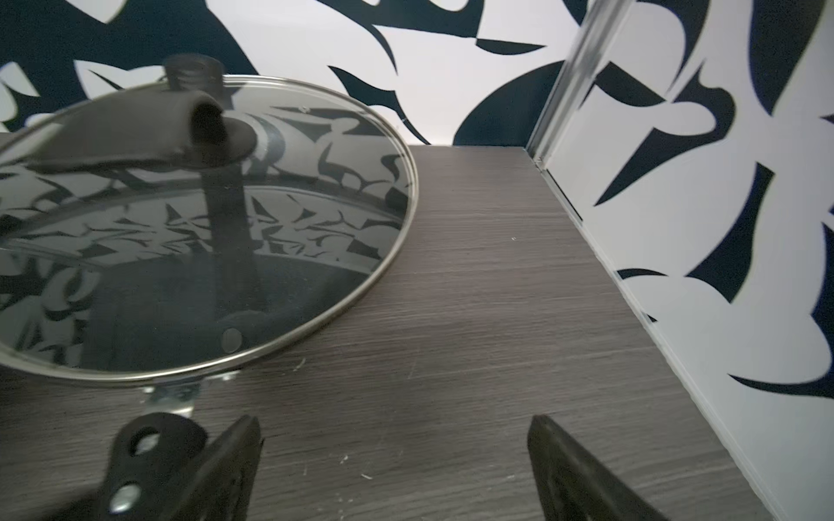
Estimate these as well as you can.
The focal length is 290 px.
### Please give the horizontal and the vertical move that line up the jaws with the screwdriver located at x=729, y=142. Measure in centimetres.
I can't answer that: there isn't a screwdriver in the photo.

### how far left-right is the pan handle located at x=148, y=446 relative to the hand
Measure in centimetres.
Roughly 10.6 cm left.

